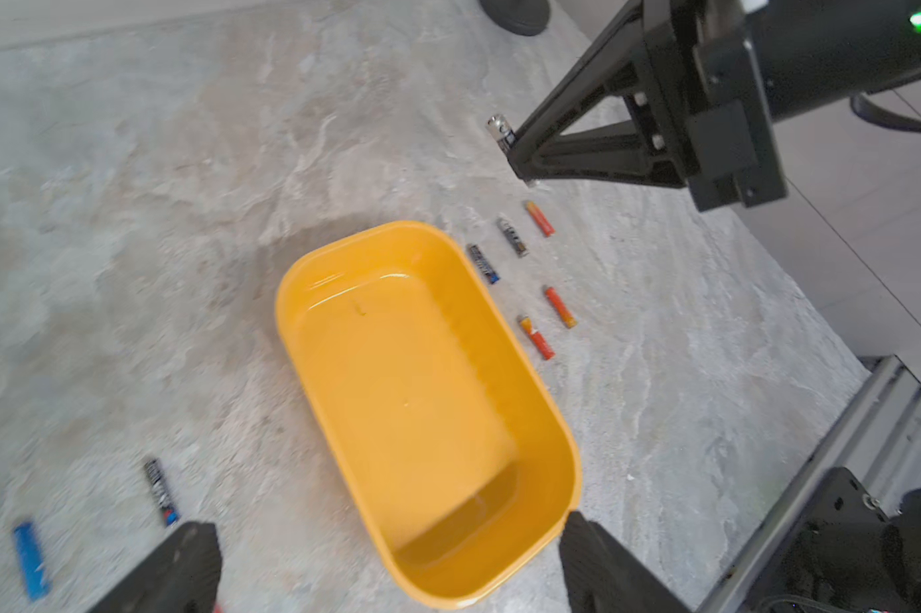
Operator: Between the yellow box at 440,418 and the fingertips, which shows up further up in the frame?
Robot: The yellow box at 440,418.
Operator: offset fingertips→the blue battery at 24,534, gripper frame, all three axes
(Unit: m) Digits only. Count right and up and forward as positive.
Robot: -0.225, -0.162, 0.113
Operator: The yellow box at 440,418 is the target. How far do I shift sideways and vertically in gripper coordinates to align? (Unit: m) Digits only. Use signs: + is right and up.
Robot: 0.036, -0.175
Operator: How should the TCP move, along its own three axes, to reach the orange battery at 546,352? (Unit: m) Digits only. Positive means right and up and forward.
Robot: 0.141, -0.160, 0.284
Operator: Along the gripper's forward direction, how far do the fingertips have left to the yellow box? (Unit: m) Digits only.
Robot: 0.218
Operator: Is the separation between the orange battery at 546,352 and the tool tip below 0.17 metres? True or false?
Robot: False.
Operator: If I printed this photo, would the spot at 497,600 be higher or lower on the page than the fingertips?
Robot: Lower.
